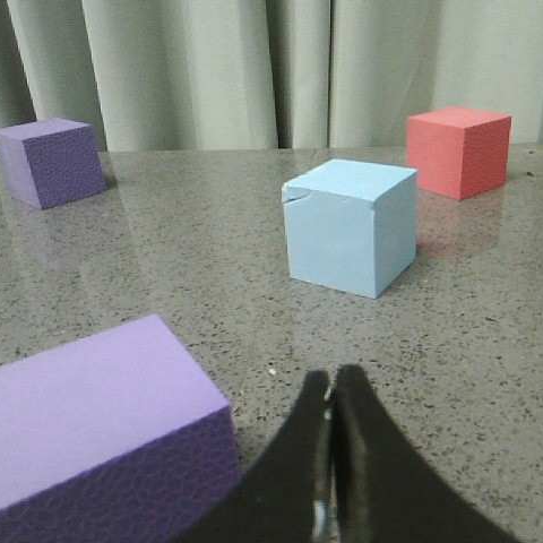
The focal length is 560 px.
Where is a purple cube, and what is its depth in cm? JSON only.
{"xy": [49, 157], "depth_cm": 46.3}
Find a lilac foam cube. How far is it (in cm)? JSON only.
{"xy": [104, 430], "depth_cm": 14.4}
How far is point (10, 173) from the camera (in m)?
0.484
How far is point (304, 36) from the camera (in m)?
0.573
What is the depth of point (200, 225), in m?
0.428
